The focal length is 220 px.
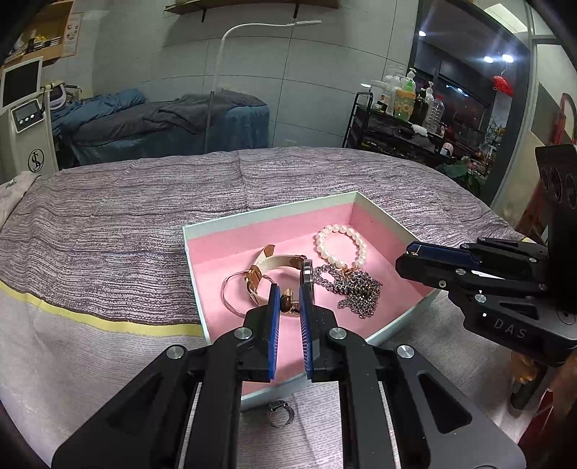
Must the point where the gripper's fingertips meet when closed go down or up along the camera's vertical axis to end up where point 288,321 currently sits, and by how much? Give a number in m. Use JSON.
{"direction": "down", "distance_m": 0.037}

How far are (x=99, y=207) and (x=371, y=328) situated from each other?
0.383m

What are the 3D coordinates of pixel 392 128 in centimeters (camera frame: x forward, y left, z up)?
(70.5, -39.7, 39.4)

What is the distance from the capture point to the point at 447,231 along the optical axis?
0.917 ft

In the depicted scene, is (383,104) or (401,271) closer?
(401,271)

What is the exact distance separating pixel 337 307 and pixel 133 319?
178mm

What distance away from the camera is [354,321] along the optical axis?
17.3 centimetres

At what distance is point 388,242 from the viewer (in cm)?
22.3

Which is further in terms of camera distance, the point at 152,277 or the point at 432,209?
the point at 432,209

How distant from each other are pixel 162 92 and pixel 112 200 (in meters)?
1.684

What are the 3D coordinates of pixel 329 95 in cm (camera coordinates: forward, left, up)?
(115.6, -25.3, 84.6)

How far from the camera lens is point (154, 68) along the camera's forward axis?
119.4 centimetres

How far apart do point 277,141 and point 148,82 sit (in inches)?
50.85

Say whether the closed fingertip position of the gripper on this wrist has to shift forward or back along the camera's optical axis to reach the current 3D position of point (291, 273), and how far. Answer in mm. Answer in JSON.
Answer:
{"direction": "forward", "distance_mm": 80}

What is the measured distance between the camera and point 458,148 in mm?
3072

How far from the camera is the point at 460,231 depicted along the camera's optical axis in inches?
11.23

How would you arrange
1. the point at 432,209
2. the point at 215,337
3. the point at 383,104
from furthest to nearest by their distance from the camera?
1. the point at 383,104
2. the point at 432,209
3. the point at 215,337

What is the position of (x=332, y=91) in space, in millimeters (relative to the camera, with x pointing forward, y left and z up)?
(1133, -271, 865)

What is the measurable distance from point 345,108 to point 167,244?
132.9 cm

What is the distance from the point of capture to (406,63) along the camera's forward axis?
891 millimetres

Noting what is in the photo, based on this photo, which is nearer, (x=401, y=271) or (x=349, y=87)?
(x=401, y=271)

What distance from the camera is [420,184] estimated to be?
40.9 centimetres

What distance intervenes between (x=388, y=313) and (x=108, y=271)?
27.9 cm

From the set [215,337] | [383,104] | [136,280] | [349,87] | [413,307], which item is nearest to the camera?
[413,307]

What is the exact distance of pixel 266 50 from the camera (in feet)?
3.428

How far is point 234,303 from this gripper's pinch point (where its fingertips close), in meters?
0.070

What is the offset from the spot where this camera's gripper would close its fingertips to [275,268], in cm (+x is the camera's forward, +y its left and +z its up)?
(8.4, 1.2, 0.0)
